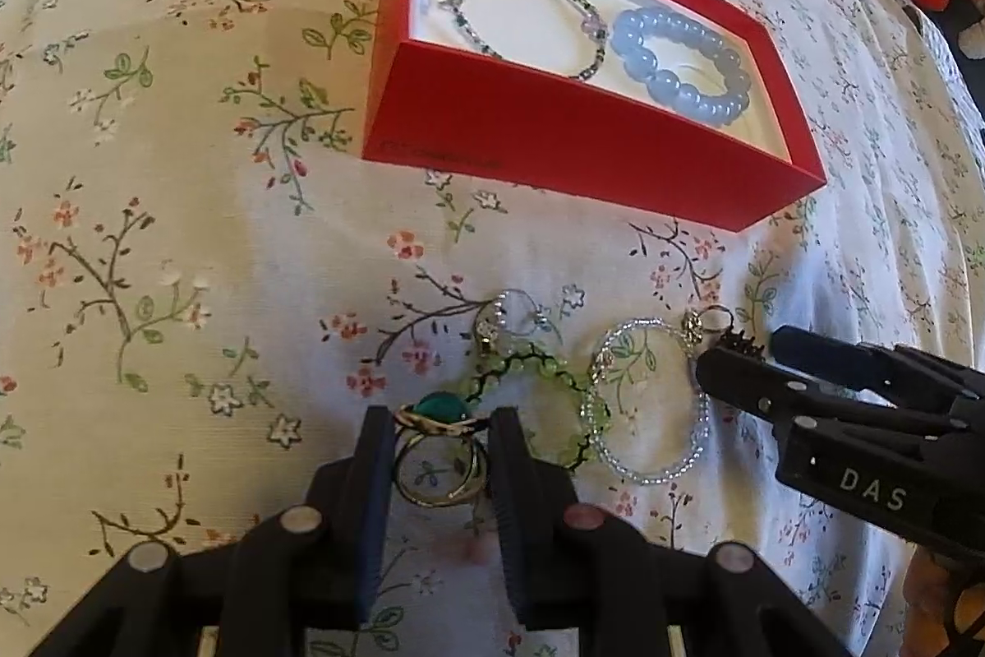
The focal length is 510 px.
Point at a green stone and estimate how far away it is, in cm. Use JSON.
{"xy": [443, 408], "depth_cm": 14.4}
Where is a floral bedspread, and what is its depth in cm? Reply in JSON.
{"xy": [114, 281], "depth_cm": 13.2}
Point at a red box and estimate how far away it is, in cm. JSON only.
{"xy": [443, 107], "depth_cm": 13.7}
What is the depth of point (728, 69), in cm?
18.5
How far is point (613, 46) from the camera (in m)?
0.164
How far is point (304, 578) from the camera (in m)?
0.070
